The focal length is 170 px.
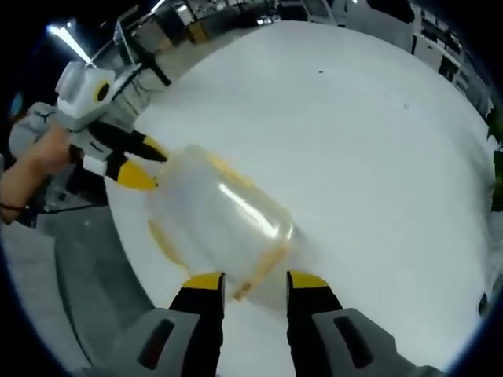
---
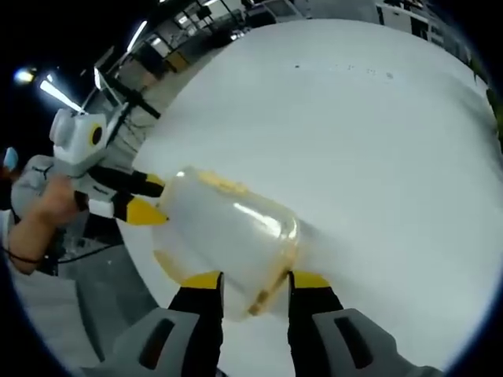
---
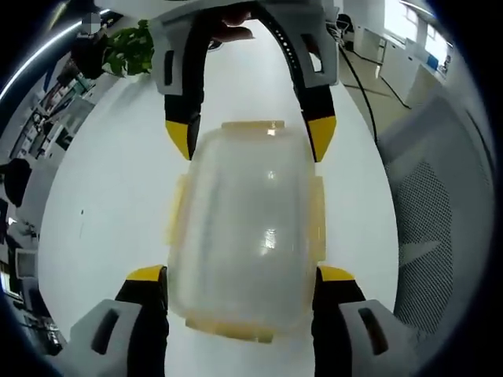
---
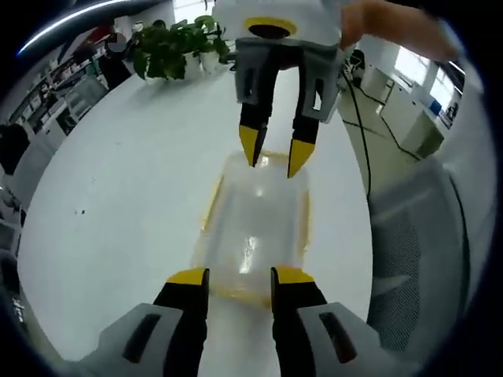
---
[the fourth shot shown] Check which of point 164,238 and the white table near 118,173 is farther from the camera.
The white table near 118,173.
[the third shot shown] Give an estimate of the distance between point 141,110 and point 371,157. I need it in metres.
It's about 0.549 metres.
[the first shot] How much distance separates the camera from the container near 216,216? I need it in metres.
0.235 metres, roughly.
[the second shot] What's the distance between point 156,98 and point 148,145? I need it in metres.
approx 4.083 metres
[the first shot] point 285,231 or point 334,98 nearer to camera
Point 285,231 is closest.
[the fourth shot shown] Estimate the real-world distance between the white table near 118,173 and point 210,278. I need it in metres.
The distance is about 0.311 metres.
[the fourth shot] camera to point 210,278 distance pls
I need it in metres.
Approximately 0.201 metres.
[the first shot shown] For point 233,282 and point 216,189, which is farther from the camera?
Point 216,189.
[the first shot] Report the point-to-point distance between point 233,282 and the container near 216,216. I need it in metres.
Roughly 0.097 metres in a straight line.
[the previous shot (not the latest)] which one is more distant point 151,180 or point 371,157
Point 151,180 is farther.
